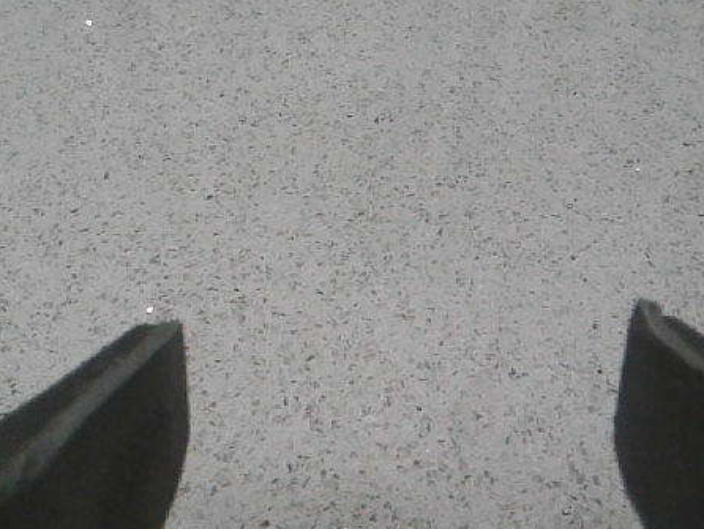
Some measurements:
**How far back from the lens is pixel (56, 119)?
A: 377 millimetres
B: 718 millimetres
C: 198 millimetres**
A

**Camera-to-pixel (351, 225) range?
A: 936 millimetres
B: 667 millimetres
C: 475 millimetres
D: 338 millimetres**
D

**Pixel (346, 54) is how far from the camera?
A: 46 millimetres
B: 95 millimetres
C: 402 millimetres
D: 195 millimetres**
C

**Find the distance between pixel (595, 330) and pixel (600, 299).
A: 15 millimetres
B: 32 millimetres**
A

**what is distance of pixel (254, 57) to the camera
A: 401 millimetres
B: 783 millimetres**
A

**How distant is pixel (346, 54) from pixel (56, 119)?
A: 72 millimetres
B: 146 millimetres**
B

